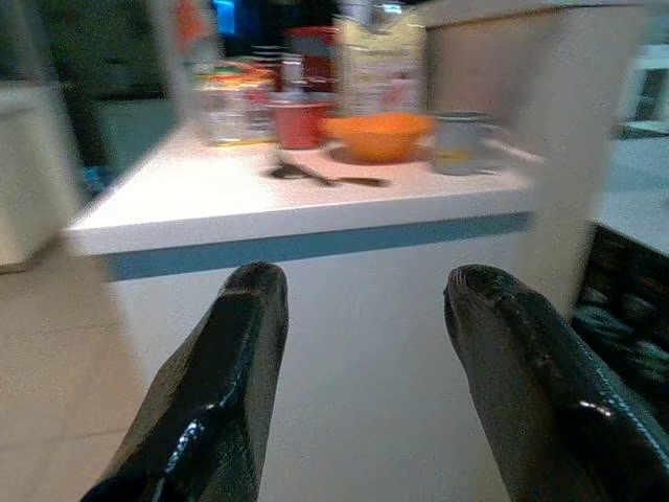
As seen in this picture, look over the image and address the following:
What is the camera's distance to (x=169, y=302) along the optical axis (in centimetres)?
52.3

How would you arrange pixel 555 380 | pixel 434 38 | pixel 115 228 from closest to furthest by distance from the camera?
pixel 555 380, pixel 115 228, pixel 434 38

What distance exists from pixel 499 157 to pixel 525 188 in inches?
3.04

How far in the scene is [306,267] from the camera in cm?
53.5

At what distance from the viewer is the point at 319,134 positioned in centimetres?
78.7

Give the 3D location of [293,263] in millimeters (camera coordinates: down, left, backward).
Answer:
(21, 50, -529)

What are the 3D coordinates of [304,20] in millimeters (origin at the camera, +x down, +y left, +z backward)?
(-486, 62, -915)

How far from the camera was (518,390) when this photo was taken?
6.8 centimetres

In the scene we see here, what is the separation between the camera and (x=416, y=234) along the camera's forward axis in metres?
0.542

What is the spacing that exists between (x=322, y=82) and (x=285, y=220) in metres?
0.454

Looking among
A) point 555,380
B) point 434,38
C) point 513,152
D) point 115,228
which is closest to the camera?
point 555,380

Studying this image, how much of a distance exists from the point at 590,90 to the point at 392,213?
0.264m

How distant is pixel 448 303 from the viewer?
0.104 metres

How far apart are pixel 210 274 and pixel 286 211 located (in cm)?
12.4

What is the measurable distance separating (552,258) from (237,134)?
2.003ft

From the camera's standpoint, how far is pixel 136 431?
0.060m

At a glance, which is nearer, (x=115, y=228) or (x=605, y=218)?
(x=115, y=228)

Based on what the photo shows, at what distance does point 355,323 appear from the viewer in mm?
586

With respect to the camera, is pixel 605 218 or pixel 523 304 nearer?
pixel 523 304

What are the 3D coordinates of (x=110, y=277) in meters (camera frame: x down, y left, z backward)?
(0.037, 0.258, -0.492)

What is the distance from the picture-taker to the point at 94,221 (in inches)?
18.38

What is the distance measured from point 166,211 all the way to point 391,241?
0.271 metres

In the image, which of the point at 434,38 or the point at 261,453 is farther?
the point at 434,38
